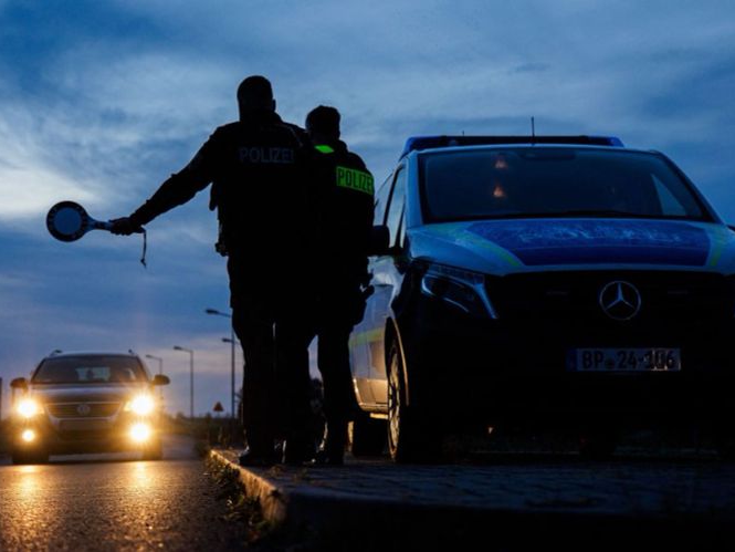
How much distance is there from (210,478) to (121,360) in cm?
1068

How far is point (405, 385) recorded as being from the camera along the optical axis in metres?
7.36

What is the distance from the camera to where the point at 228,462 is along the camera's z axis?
7.92m

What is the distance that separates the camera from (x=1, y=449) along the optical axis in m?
30.0

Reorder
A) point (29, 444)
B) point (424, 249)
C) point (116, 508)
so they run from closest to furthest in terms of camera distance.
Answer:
point (116, 508) < point (424, 249) < point (29, 444)

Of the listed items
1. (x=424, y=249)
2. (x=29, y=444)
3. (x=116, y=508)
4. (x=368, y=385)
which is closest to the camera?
(x=116, y=508)

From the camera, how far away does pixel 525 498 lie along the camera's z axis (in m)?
3.87

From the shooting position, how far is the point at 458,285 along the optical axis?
701cm

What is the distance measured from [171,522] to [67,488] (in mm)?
3285

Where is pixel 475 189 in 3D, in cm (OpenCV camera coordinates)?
(71, -57, 823)

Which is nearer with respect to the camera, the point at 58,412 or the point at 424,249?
the point at 424,249

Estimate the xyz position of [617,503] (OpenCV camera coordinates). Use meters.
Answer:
(0.72, 0.66, 3.62)

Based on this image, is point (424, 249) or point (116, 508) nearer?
point (116, 508)

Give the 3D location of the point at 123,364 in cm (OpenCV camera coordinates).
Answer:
(-382, 138, 1932)

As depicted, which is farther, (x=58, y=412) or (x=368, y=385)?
(x=58, y=412)

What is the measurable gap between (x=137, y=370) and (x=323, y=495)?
15709 mm

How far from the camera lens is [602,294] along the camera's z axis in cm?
679

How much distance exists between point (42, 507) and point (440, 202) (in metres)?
3.18

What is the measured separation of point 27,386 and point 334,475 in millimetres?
13891

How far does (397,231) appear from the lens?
27.8ft

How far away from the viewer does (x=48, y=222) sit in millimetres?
8312

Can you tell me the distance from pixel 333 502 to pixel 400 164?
17.9 ft

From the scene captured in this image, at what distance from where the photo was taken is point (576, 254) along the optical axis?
272 inches
